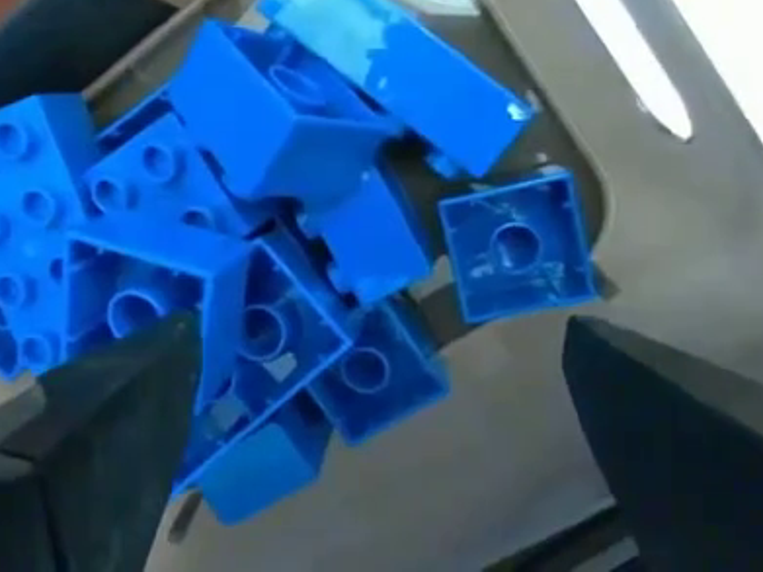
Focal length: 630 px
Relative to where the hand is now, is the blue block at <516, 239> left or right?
I'm going with right.
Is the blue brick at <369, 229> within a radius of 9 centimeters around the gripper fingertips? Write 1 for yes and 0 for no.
1
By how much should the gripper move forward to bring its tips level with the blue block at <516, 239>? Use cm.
Around 4.7 centimeters to go.
